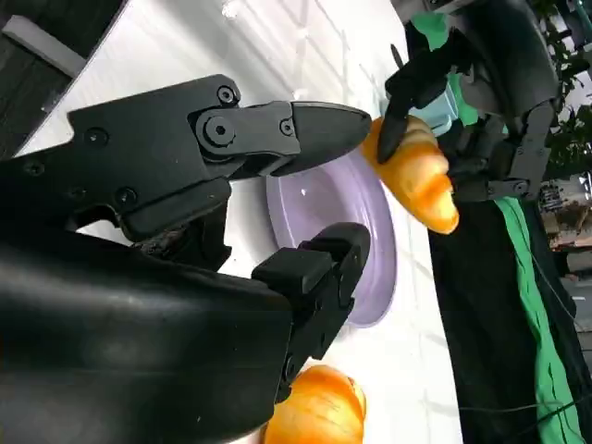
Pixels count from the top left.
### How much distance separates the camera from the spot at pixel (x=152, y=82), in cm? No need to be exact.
23

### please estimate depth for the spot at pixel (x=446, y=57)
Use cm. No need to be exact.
25

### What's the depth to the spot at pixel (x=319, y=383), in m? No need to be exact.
0.22

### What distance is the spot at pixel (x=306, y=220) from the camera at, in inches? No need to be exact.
13

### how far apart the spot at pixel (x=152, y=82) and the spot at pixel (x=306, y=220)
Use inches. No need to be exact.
6

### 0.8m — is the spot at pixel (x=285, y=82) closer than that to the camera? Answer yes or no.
Yes.

